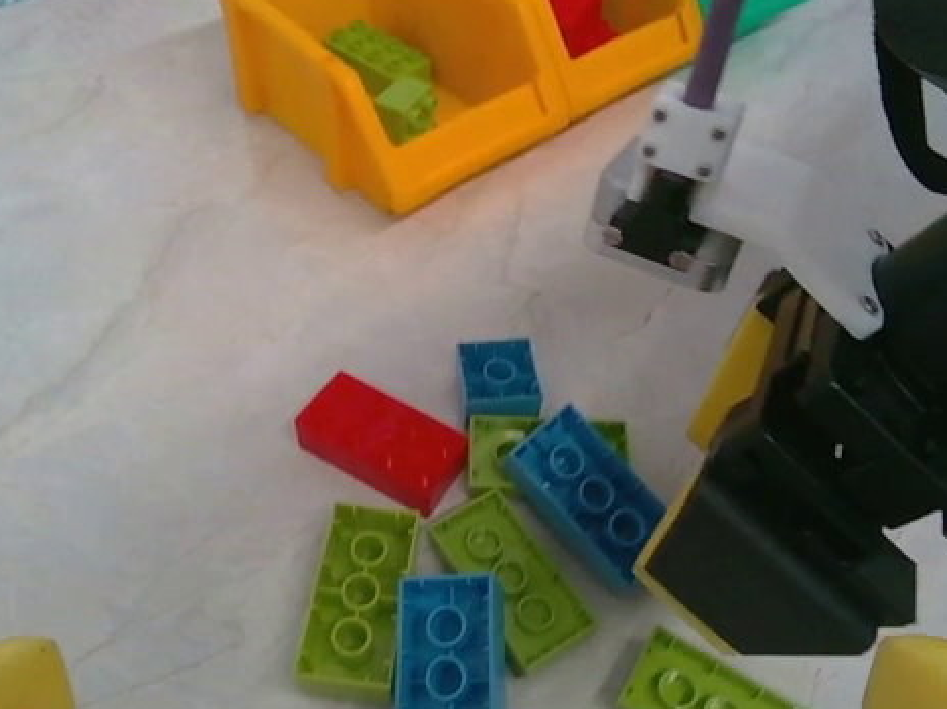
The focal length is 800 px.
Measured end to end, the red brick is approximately 7 centimeters.
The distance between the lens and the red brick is 31 centimeters.
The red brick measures 4 centimeters across.
